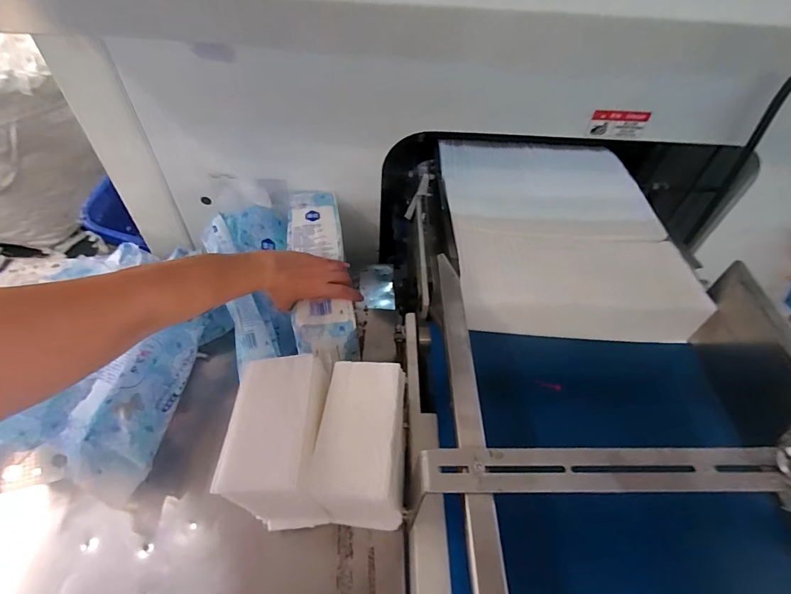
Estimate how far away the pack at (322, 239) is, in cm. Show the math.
Edge pixels: (305, 191), (330, 361)
True size ≈ 28.2 cm
Size in the image = √((330 − 305)² + (361 − 191)²) = 172 px
Focal length ≈ 400 px
Distance from the camera = focal length × true size / size in the image = 400 × 28.2 / 172 = 65.6 cm
